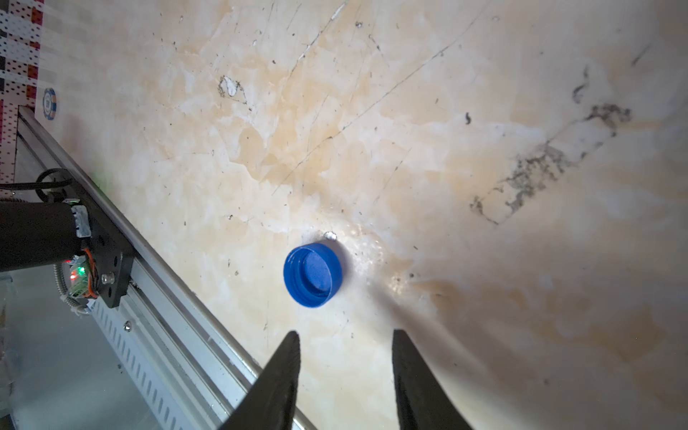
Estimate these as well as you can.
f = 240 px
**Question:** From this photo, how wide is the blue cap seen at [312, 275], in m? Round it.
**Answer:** ~0.03m

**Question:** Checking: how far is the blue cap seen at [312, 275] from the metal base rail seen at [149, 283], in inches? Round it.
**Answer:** ~8in

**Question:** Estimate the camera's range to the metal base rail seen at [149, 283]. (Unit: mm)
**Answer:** ~231mm

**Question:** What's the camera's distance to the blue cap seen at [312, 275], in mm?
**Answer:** ~142mm

